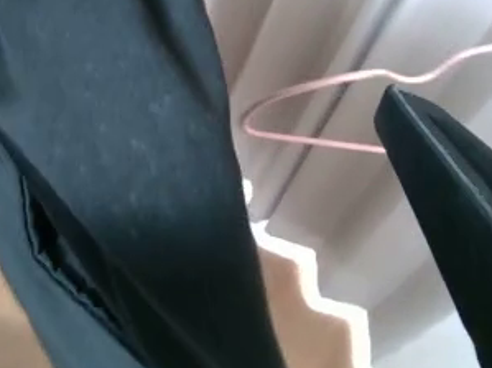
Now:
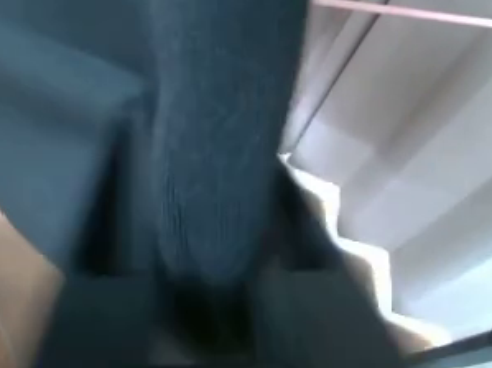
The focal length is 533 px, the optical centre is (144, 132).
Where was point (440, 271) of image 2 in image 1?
[415, 328]
